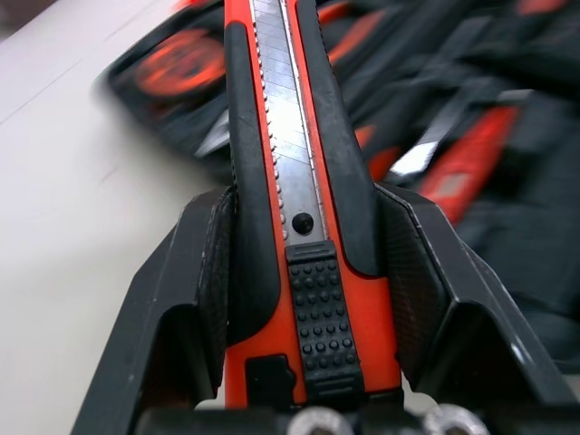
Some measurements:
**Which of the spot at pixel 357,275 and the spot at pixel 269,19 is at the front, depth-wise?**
spot at pixel 357,275

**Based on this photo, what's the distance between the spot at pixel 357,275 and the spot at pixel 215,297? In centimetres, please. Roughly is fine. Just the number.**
3

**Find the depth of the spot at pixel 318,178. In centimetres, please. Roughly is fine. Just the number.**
8

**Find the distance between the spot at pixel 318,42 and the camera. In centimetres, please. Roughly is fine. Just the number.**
10

